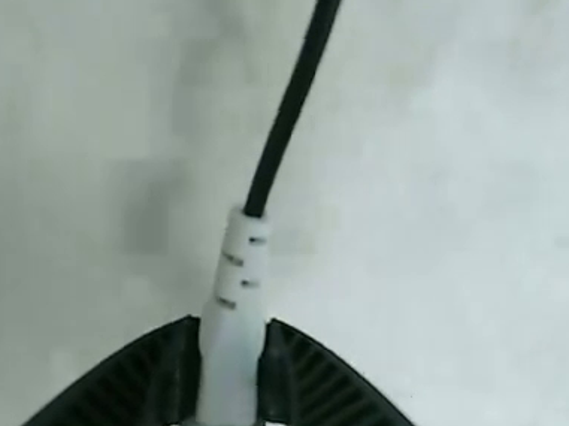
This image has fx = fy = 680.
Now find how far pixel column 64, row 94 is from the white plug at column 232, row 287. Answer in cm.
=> About 4.8cm, straight-line.
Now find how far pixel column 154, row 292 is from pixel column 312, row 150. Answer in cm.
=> About 4.4cm, straight-line.
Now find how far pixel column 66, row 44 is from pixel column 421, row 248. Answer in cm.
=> About 7.9cm, straight-line.
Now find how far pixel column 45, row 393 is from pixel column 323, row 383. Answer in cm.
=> About 7.2cm, straight-line.
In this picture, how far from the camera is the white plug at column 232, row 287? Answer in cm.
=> Roughly 12.1cm.
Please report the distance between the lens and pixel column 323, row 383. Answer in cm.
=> The depth is 11.1cm.
